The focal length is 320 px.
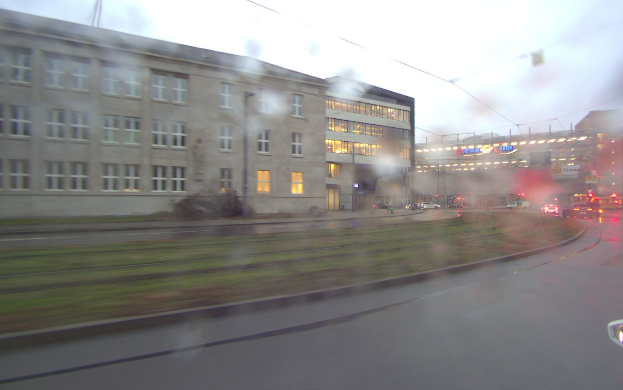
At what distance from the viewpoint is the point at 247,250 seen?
8.29 m

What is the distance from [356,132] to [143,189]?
136ft

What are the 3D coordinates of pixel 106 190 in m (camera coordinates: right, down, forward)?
(-15.11, -0.51, 23.26)

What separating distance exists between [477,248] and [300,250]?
4.90 meters

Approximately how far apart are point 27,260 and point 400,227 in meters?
14.1

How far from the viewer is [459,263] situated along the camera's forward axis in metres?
7.01

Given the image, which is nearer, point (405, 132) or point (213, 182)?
point (213, 182)

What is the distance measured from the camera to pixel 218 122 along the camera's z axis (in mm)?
26851

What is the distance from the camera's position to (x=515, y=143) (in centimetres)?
3366

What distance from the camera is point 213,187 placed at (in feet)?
87.5

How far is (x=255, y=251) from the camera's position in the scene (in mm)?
8209

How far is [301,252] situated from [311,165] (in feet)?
74.9

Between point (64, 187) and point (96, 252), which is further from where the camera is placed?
point (64, 187)

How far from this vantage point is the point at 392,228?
15326 mm

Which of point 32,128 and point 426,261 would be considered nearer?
point 426,261

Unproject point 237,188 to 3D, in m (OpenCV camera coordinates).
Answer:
(-6.57, -0.71, 27.48)

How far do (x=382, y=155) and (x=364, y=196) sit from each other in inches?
349

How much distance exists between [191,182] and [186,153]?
7.60 feet

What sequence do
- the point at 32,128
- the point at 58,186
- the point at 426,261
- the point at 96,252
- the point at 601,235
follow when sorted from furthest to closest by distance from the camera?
the point at 601,235 > the point at 58,186 > the point at 32,128 > the point at 96,252 > the point at 426,261

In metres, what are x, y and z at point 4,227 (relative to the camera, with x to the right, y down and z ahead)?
(-13.90, 1.29, 14.35)

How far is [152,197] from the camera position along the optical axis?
24.6m

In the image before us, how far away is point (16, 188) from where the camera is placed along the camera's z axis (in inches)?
831

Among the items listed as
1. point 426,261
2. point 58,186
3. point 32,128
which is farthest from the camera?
point 58,186
